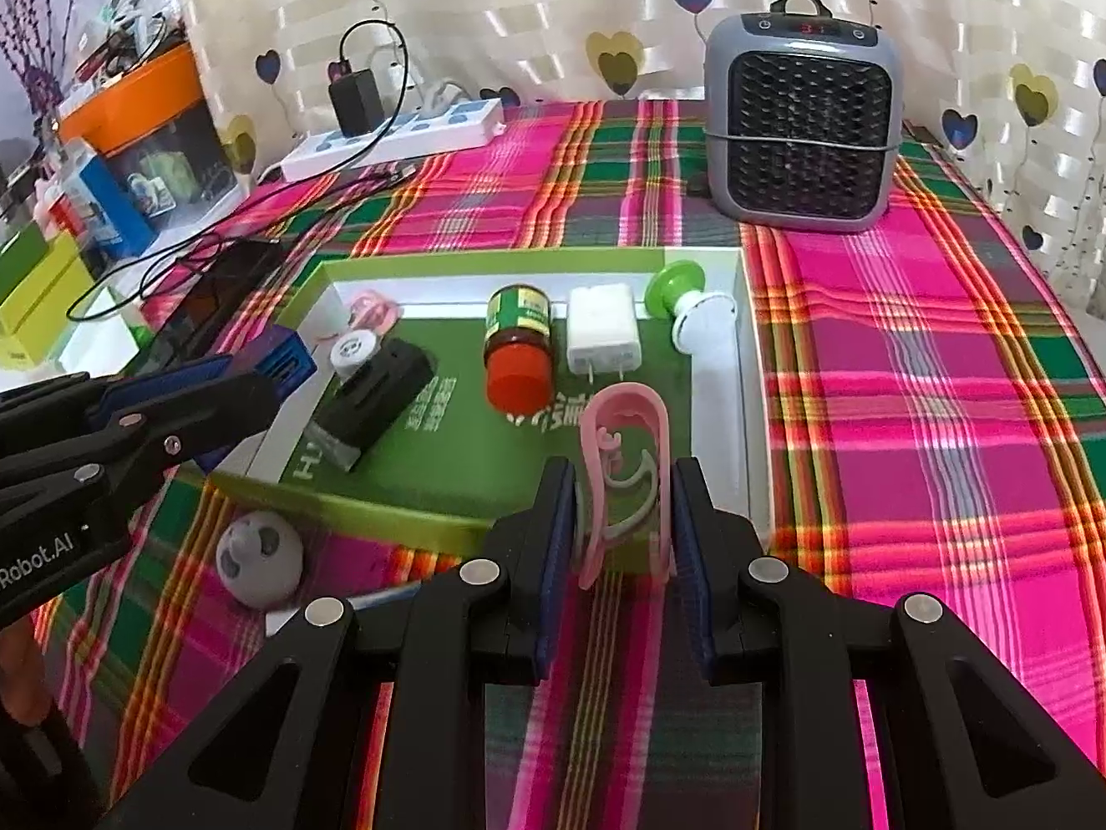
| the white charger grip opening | 3 centimeters. |
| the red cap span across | 3 centimeters. |
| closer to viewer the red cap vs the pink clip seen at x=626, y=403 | The pink clip. |
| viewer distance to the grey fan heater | 24 centimeters. |
